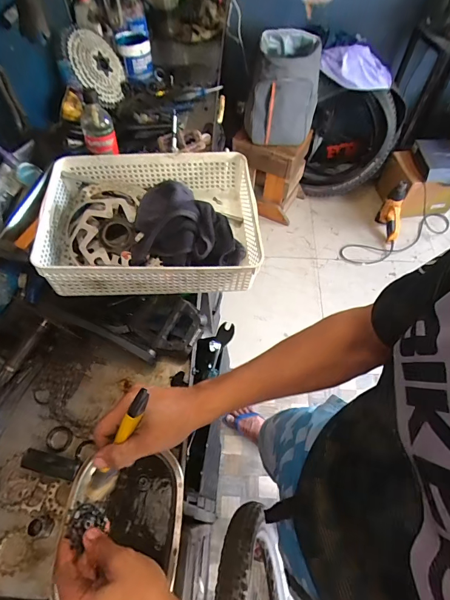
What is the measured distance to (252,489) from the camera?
125.9cm

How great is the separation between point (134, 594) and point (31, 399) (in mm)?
356

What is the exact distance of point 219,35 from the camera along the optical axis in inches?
46.25

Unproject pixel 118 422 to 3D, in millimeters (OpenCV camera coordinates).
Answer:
(-119, 137, 396)

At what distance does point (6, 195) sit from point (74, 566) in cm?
67.7

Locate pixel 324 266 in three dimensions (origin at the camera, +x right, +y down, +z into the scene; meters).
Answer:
(0.490, -0.162, 1.740)

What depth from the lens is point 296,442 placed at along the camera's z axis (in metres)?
0.632

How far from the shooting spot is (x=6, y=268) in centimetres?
63.9

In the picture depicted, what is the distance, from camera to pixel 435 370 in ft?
0.817

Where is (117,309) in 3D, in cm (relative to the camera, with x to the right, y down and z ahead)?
(-19.8, 1.7, 65.1)

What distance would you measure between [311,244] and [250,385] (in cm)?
150.0

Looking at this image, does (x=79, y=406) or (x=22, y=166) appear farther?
(x=22, y=166)

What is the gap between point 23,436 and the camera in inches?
21.45

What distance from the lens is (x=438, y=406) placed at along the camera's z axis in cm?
23.7

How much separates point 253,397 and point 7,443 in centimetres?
39.5

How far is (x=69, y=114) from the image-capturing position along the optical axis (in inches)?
34.89

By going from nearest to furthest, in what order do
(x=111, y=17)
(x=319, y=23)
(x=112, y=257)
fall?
(x=112, y=257), (x=111, y=17), (x=319, y=23)

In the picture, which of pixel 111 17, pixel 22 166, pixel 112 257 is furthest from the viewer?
pixel 22 166

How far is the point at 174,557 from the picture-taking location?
45.1 cm

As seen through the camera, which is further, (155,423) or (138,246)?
(138,246)

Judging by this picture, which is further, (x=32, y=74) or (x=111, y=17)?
(x=32, y=74)

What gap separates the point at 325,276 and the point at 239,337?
534 mm

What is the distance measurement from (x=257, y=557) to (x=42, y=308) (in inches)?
40.98
